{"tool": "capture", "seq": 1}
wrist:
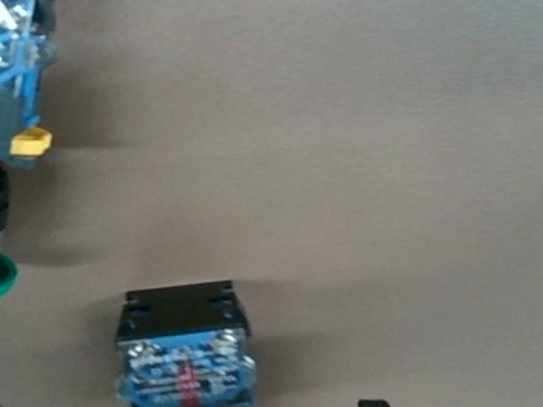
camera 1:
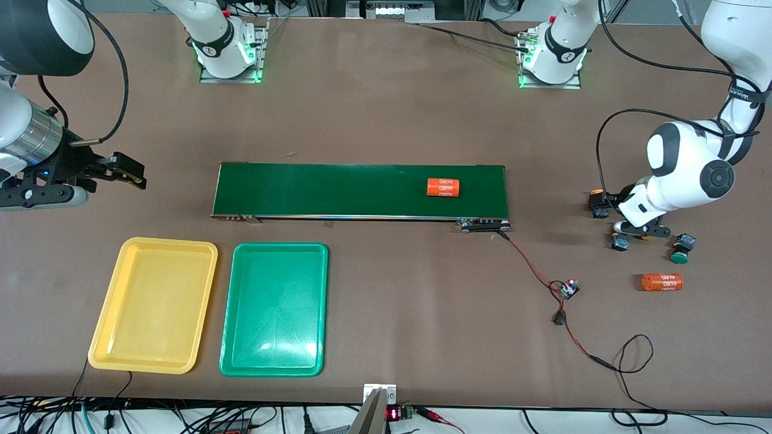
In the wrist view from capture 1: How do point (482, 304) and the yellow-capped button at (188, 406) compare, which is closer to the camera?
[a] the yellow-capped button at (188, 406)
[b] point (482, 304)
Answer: [a]
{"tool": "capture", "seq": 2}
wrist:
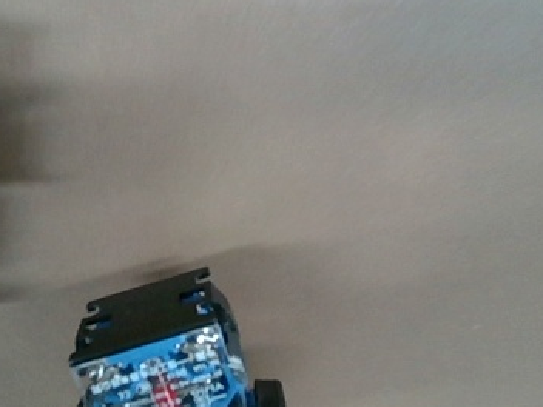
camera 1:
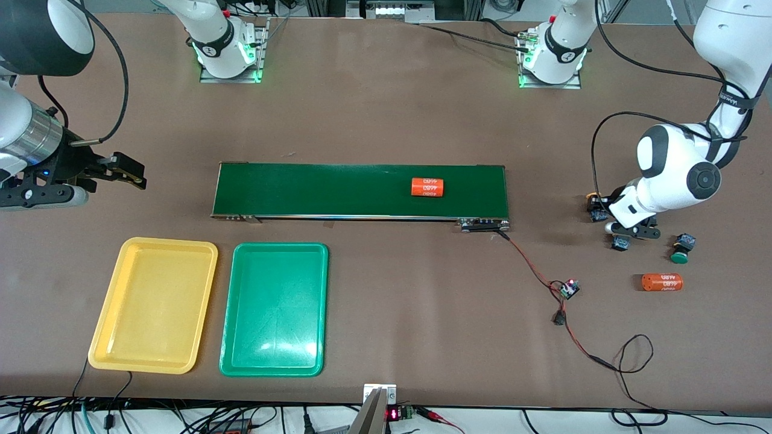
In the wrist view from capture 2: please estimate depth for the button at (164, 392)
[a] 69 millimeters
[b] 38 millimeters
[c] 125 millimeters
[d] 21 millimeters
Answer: [c]
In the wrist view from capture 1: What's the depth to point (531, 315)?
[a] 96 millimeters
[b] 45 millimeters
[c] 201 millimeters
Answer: [c]
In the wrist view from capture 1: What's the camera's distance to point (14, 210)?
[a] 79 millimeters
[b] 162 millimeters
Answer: [b]
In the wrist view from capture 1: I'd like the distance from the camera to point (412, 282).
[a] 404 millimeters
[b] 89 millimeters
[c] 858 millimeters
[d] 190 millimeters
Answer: [d]
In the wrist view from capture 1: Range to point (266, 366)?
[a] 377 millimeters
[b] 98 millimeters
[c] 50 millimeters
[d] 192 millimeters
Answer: [d]
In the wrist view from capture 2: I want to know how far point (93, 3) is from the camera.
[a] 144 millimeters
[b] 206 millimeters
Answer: [a]
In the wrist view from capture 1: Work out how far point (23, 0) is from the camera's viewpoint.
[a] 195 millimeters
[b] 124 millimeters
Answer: [b]
